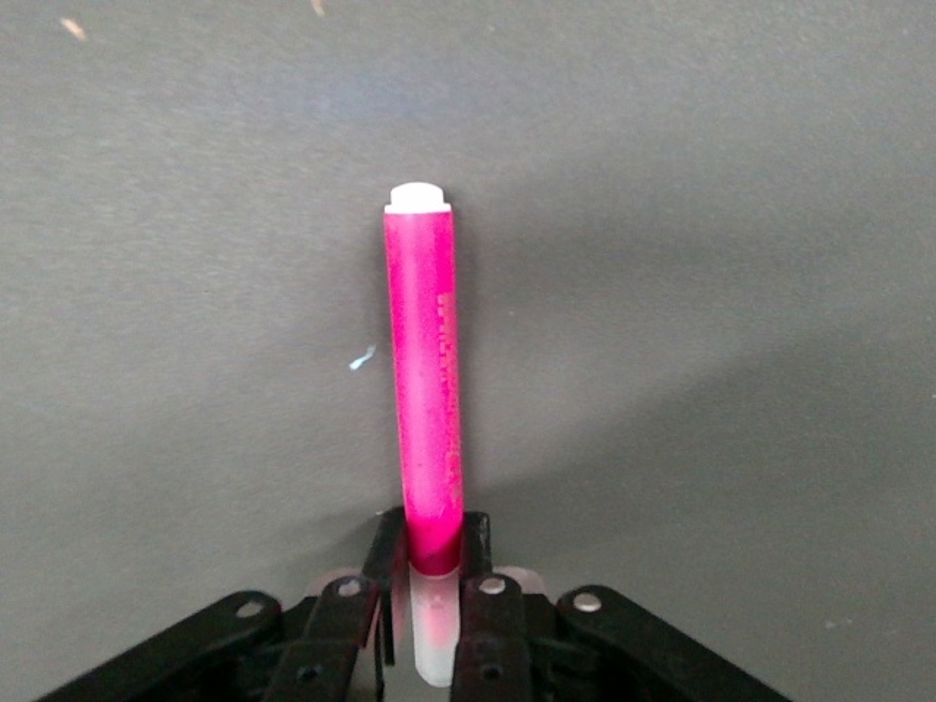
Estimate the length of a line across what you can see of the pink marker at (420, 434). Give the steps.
Actual size ≈ 1.5 cm
Edge pixels: (399, 436), (458, 432)
Apparent size = sqrt((458 - 399)^2 + (436 - 432)^2) = 59 px
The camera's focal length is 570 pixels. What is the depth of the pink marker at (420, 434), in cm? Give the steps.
Depth = focal length * actual size / apparent size = 570 * 1.5 / 59 = 14.5 cm
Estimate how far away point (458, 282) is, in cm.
14.8
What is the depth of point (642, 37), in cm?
13.6
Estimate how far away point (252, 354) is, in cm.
15.0
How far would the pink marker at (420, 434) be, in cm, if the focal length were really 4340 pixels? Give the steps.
Depth = focal length * actual size / apparent size = 4340 * 1.5 / 59 = 110.3 cm
